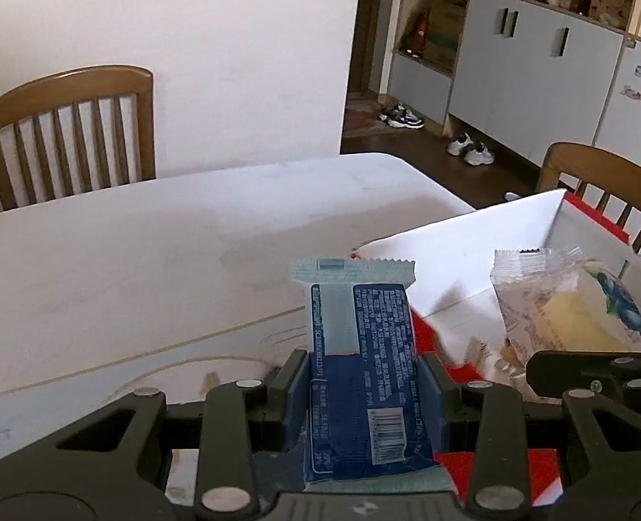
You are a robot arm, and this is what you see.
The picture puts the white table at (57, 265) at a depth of 45.7 cm.
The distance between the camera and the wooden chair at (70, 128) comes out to 103.8 cm.
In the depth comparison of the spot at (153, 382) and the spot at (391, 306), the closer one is the spot at (391, 306).
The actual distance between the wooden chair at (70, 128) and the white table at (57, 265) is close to 76.2 cm.
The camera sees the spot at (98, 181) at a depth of 115.6 cm.
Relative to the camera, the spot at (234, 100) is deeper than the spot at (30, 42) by 36.8 cm.
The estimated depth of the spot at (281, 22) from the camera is 116.2 cm.
